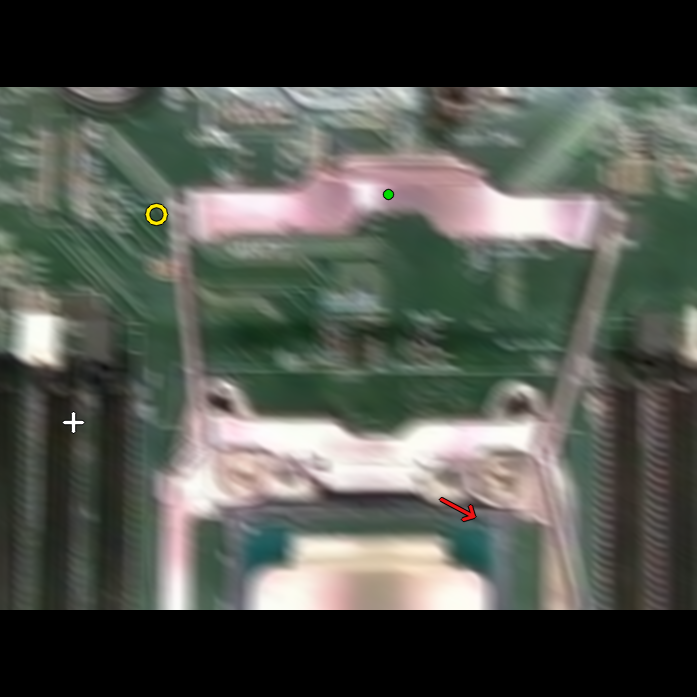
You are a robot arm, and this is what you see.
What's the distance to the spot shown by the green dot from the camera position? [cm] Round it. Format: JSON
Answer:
{"value_cm": 12}
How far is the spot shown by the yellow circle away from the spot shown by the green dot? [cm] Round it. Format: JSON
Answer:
{"value_cm": 7}
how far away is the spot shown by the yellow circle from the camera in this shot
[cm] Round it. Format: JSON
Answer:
{"value_cm": 18}
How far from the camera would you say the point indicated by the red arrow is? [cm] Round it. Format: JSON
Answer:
{"value_cm": 18}
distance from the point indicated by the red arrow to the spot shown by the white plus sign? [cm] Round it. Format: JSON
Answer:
{"value_cm": 7}
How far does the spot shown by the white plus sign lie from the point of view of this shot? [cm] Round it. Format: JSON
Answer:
{"value_cm": 17}
